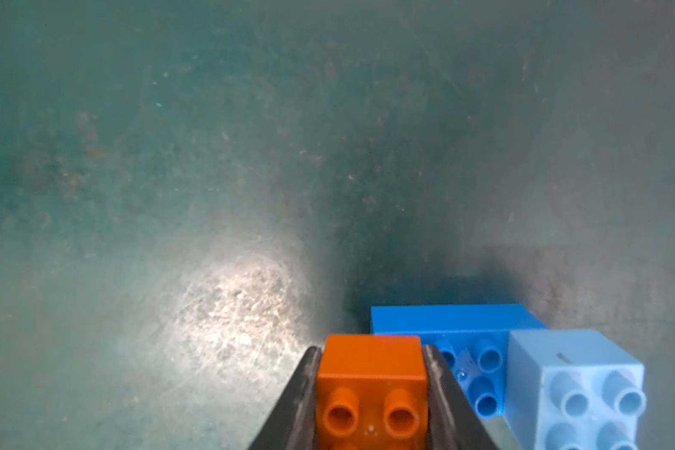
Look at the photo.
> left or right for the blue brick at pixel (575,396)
Right.
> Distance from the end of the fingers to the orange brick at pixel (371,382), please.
Approximately 1.0 in.
